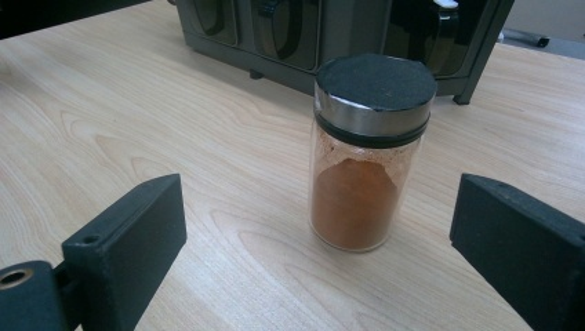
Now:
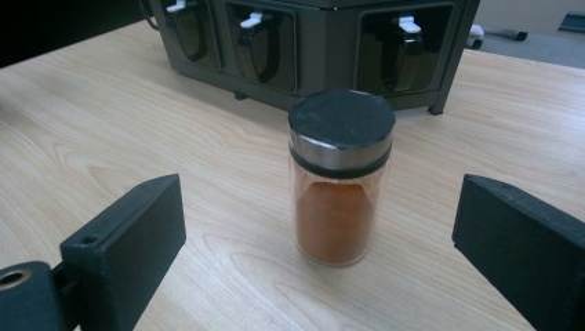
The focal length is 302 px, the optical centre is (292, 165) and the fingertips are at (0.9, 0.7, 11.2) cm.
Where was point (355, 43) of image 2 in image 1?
[384, 17]
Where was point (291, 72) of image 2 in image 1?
[313, 48]
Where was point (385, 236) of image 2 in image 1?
[407, 224]
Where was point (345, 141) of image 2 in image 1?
[381, 103]
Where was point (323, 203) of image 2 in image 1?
[347, 176]
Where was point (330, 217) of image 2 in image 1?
[353, 193]
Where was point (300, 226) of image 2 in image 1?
[317, 205]
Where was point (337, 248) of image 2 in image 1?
[356, 232]
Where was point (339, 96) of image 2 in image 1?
[373, 59]
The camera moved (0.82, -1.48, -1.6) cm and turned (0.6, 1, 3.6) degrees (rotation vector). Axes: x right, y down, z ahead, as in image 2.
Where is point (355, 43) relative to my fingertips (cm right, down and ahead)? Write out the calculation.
Match in image 1: (384, 17)
Lens distortion: small
Without the rotation = (384, 17) rotated by (-0.6, -1, -3.6) degrees = (369, 16)
Disparity in y = 16 − 43 = -27 px
Pixels from centre = 16 − 165 = -149 px
Depth = (focal length × move down − pixels from centre × move ahead) ÷ disparity = (302 × (-1.48) − (-149) × (-1.6)) ÷ (-27) = (-446.96 − 238.4) ÷ (-27) = -685.36 ÷ (-27) = 25.4 cm
Right of the camera ≈ 5.4 cm
Down from the camera ≈ -10.4 cm
Offset = (right, down, depth) − fingertips = (5.4, -10.4, 25.4) − (0.9, 0.7, 11.2) = (4.5, -11.1, 14.2) cm
Between the fingers? no
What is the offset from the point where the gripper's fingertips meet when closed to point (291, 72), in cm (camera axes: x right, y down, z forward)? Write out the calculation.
Match in image 1: (313, 48)
Lens distortion: small
Without the rotation = (313, 48) rotated by (-0.6, -1, -3.6) degrees = (300, 51)
Disparity in y = 51 − 72 = -21 px
Pixels from centre = 51 − 165 = -114 px
Depth = (focal length × move down − pixels from centre × move ahead) ÷ disparity = (302 × (-1.48) − (-114) × (-1.6)) ÷ (-21) = (-446.96 − 182.4) ÷ (-21) = -629.36 ÷ (-21) = 30.0 cm
Right of the camera = (x − centre x) × depth ÷ focal length = (291 − 292) × 30.0 ÷ 302 = -0.1 cm
Down from the camera = (y − centre y) × depth ÷ focal length = (72 − 165) × 30.0 ÷ 302 = -9.2 cm
Offset = (right, down, depth) − fingertips = (-0.1, -9.2, 30.0) − (0.9, 0.7, 11.2) = (-1.0, -9.9, 18.8) cm
Between the fingers? no
